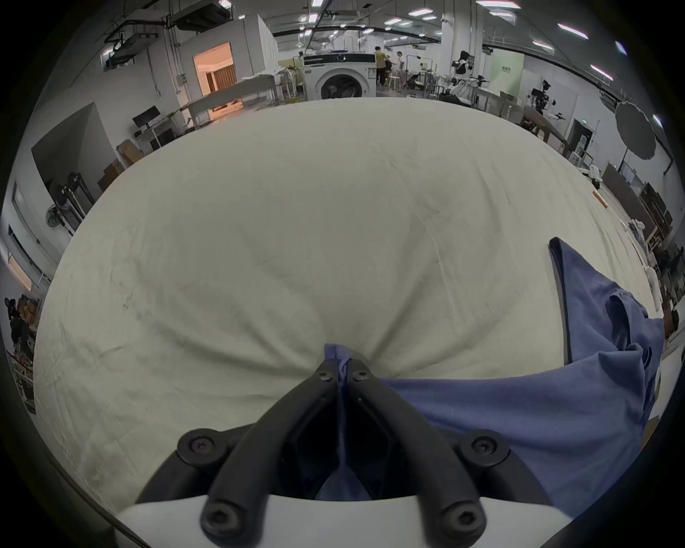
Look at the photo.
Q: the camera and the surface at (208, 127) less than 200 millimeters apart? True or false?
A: false
